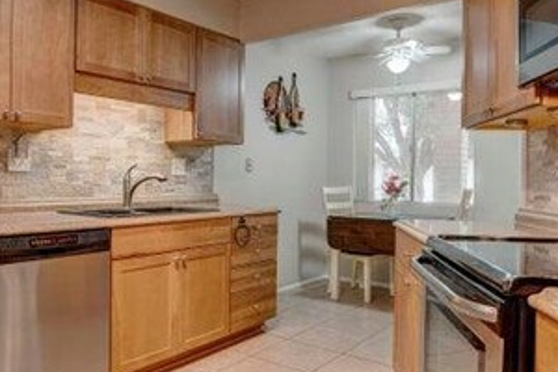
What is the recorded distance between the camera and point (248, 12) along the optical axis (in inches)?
147

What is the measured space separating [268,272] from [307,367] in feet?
2.63

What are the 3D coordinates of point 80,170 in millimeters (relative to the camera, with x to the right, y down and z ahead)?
(-1252, -98, 2815)

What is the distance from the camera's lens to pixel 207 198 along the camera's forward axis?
3.76 meters

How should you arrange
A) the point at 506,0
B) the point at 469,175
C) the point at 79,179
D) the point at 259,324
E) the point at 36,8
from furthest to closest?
the point at 469,175, the point at 259,324, the point at 79,179, the point at 36,8, the point at 506,0

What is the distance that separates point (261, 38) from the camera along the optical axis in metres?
3.70

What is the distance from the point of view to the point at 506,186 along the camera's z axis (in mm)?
3873

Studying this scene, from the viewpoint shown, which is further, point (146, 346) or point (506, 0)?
point (146, 346)

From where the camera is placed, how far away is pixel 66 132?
2727 mm

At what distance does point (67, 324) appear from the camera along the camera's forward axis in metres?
2.10

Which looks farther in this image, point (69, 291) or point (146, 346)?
point (146, 346)

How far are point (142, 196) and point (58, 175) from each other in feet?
2.19

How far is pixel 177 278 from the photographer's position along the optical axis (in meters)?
2.70

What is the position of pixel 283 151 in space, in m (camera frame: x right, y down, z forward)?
(0.01, -0.34, 4.72)

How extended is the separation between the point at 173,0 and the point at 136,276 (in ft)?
6.30

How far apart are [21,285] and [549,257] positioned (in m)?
1.93

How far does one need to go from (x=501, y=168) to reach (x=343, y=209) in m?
1.52

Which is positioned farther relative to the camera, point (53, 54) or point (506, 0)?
point (53, 54)

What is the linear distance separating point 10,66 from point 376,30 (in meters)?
3.15

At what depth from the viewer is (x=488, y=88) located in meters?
2.10

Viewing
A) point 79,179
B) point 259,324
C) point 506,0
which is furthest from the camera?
point 259,324

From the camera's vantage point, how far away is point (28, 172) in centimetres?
252

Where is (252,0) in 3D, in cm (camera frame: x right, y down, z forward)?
(-24, -147, 371)
